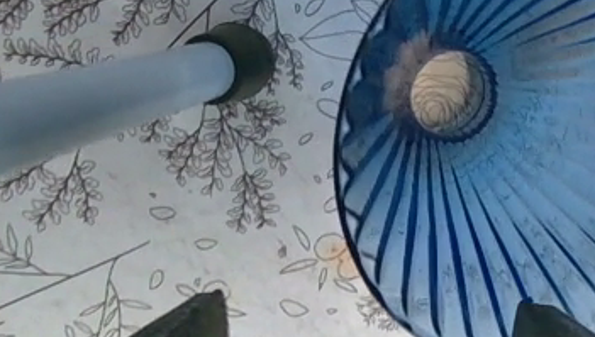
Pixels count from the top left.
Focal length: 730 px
(1) How much distance separates the camera from point 487,31?
A: 201 mm
B: 108 mm
Solution: A: 201 mm
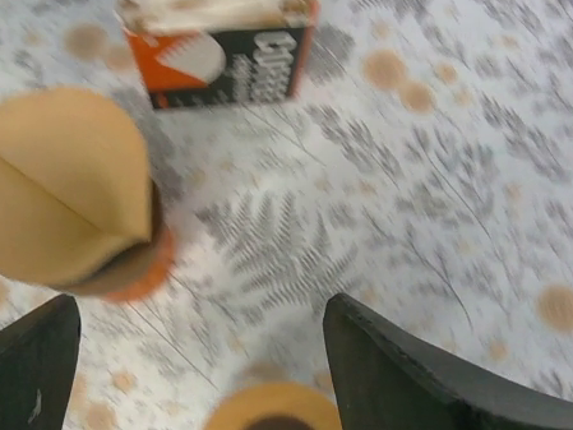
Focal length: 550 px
(2) How much distance separates the camera from point 28,230?
A: 293 mm
B: 449 mm
Solution: A: 293 mm
